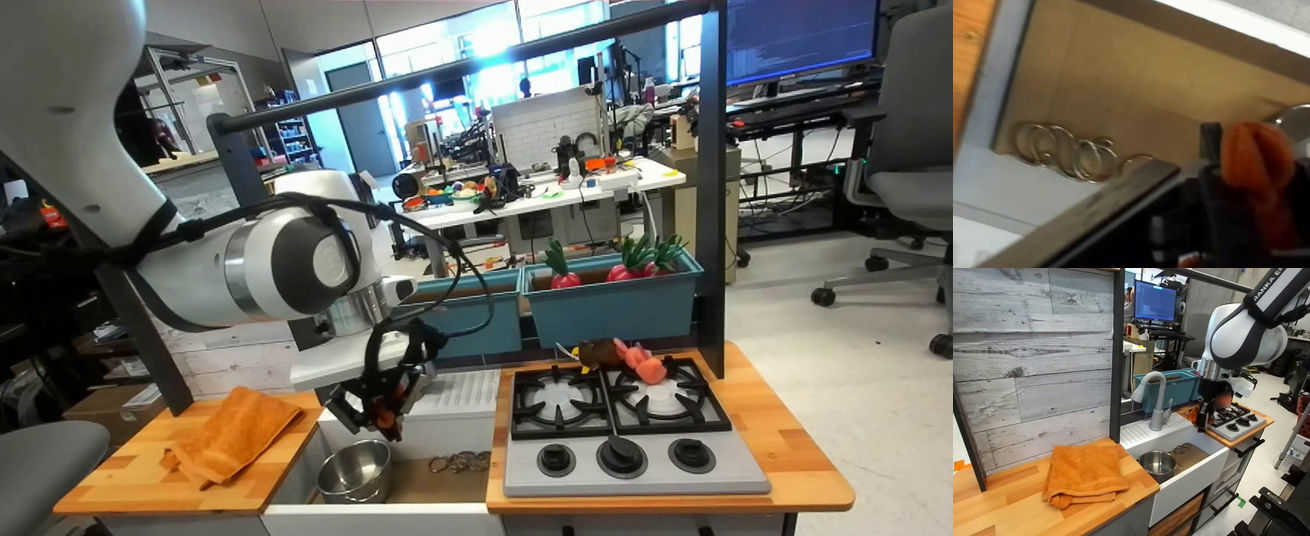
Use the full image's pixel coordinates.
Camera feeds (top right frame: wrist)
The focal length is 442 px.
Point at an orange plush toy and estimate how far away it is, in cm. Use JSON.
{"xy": [1257, 161], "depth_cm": 12.6}
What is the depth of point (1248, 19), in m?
0.228
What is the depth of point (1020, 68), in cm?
30.9
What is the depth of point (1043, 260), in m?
0.091
